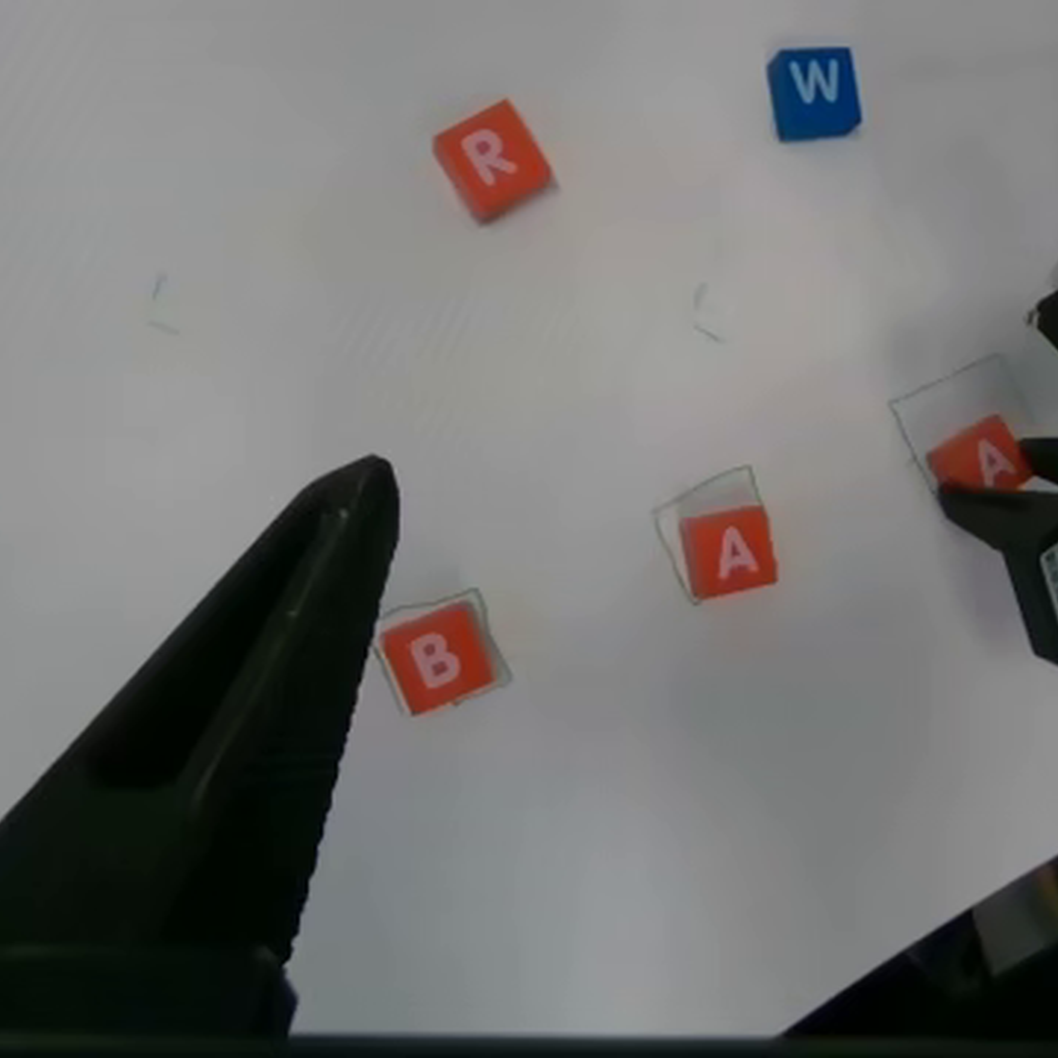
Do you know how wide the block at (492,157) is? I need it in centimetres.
Probably around 3.1 cm.
